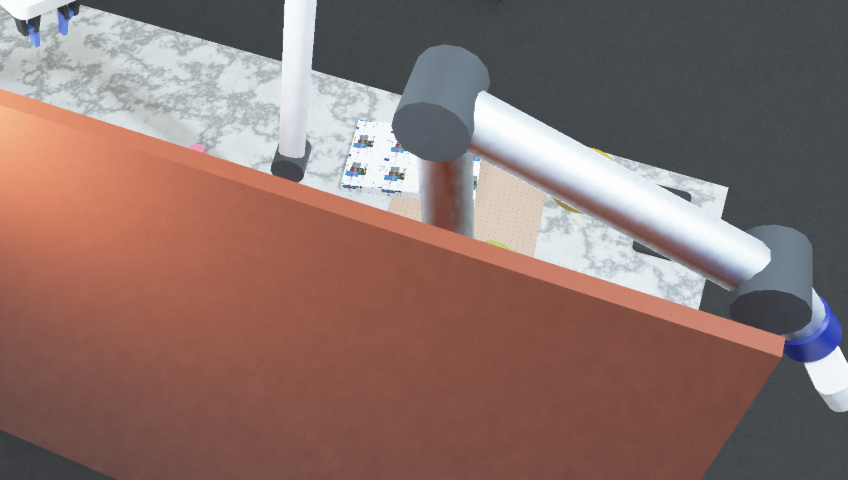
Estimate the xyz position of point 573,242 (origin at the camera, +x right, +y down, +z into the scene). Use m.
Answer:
(0.250, 0.004, 1.421)

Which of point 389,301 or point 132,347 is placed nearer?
point 389,301

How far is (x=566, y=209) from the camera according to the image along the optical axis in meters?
1.464

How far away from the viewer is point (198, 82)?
1.659m

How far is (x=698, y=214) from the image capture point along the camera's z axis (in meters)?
0.808

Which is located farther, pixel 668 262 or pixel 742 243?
pixel 668 262

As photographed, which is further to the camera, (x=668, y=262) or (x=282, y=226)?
(x=668, y=262)

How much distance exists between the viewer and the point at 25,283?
47.22 inches

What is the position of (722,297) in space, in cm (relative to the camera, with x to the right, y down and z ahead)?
(76.3, 14.7, 217.6)

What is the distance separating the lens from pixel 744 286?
2.665 feet

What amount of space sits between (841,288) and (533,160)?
172.8 cm

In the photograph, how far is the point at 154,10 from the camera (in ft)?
9.467

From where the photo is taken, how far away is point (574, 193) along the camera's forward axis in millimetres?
793

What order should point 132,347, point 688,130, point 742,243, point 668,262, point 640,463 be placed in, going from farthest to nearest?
point 688,130 → point 668,262 → point 132,347 → point 640,463 → point 742,243

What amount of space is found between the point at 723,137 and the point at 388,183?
4.700 ft

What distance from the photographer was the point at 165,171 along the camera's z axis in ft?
2.727

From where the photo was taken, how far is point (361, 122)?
5.141ft

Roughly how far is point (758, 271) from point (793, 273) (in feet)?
0.102

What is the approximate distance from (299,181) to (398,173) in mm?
237

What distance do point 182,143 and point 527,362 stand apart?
0.949m

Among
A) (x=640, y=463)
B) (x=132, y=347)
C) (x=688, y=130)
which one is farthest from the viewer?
(x=688, y=130)

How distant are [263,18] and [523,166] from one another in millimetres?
2272

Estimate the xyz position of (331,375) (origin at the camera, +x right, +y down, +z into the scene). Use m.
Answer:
(-0.113, 0.165, 1.037)
